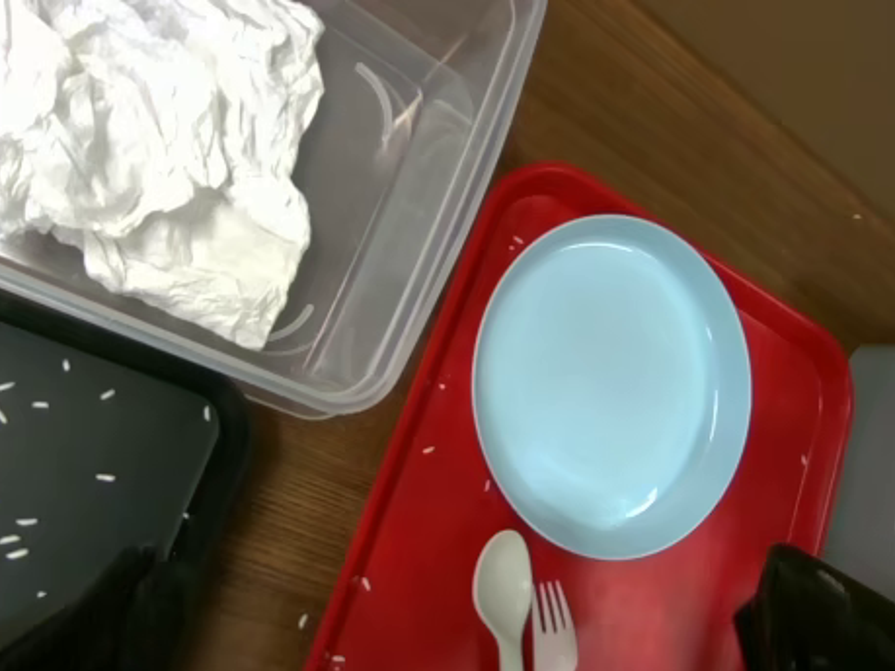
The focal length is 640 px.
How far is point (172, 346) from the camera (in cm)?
17.5
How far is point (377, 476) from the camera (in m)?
0.30
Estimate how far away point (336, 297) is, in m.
0.29
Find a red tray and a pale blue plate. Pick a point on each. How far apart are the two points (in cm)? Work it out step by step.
Red tray: pixel (402, 644), depth ≈ 30.1 cm
Pale blue plate: pixel (611, 352), depth ≈ 36.0 cm
Offset in the image plane ≈ 17.9 cm
Depth offset = 36.0 - 30.1 = 5.9 cm
Straight-line distance = √(offset in the image plane² + depth offset²) = √(17.9² + 5.9²) = 18.8 cm
